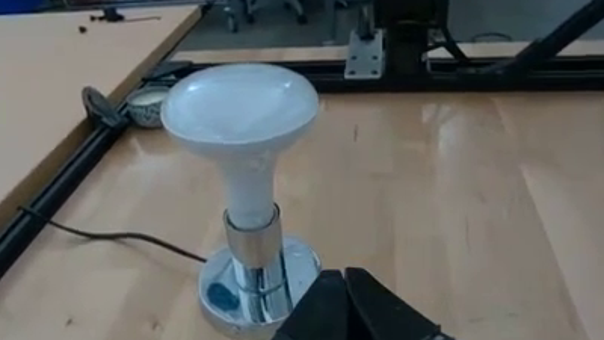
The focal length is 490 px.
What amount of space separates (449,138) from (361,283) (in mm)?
497

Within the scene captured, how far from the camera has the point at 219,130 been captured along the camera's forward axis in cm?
27.6

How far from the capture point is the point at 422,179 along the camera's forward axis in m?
0.50

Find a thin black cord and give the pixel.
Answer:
[123, 236]

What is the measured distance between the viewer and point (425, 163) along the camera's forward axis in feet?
1.72

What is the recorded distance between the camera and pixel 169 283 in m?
0.40

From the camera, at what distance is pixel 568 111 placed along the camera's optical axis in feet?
1.97

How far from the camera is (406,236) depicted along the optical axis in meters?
0.43

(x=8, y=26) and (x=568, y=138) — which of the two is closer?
(x=568, y=138)

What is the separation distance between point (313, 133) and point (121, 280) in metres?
0.29

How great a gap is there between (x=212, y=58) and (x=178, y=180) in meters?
0.35

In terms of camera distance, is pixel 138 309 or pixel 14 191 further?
pixel 14 191

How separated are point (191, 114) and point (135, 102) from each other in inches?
14.79

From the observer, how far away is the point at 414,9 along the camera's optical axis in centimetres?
61.1

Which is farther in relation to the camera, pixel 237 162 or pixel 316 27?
pixel 316 27

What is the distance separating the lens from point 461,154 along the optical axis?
53.5 cm

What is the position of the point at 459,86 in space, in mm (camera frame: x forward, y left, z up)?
(654, -208, 108)

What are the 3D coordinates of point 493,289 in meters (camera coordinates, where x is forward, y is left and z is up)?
(0.374, -0.148, -0.093)
